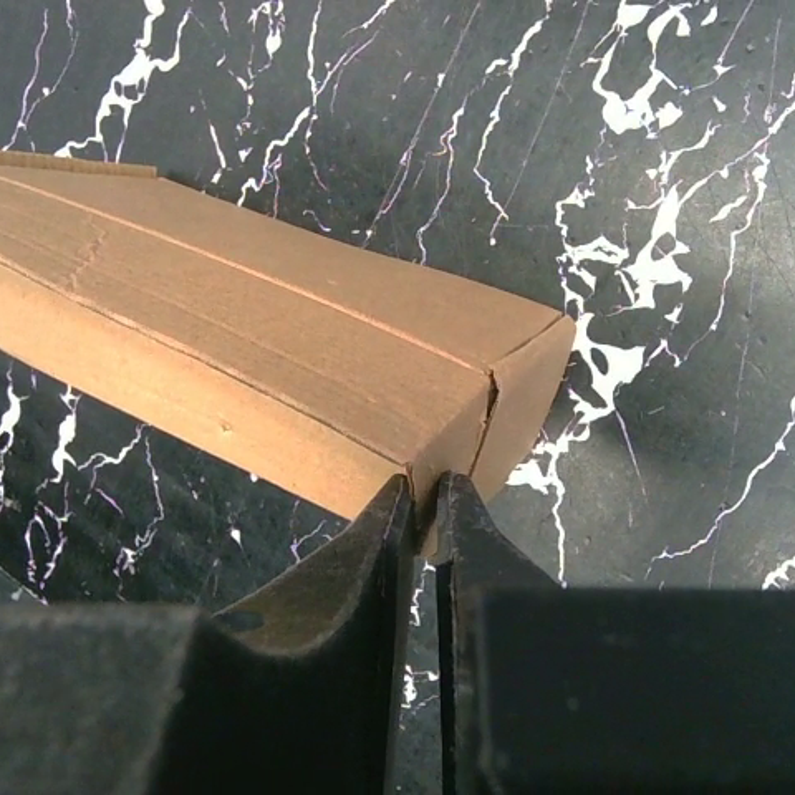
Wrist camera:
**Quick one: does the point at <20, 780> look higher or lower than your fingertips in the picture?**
lower

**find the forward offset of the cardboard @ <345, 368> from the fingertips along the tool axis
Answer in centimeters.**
2.5

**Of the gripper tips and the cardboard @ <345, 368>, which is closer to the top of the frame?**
the cardboard @ <345, 368>

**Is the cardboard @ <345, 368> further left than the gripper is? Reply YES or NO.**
YES

